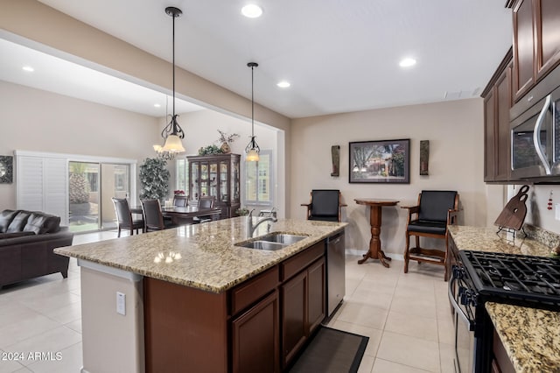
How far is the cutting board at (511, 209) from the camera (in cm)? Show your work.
Endpoints: (528, 185), (497, 232)
Actual size ≈ 48.4 cm
Size in the image = sqrt((528 - 497)^2 + (232 - 185)^2) = 56 px
Focal length ≈ 290 px
Depth = focal length * actual size / size in the image = 290 * 48.4 / 56 = 250.6 cm
